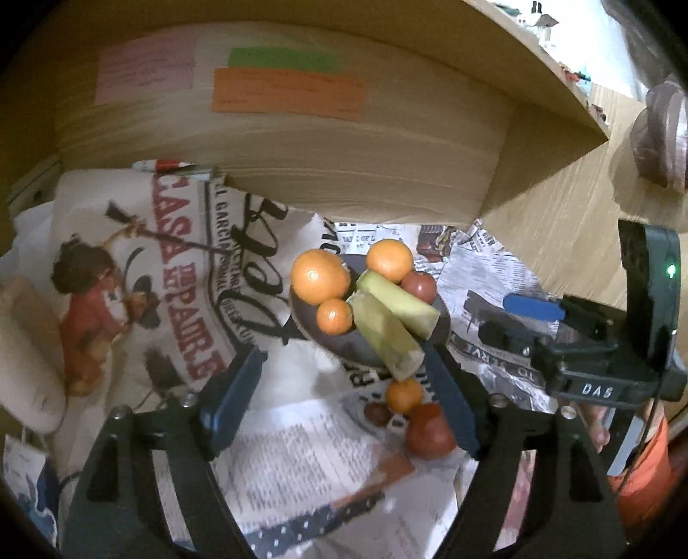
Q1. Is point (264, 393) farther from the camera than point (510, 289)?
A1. No.

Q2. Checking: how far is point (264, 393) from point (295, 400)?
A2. They're about 28 mm apart.

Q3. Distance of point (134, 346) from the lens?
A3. I'd estimate 200 mm.

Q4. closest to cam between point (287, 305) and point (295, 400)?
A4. Point (295, 400) sits closer.

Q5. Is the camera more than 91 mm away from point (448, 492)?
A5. Yes.

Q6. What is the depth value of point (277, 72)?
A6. Maybe 248 mm.

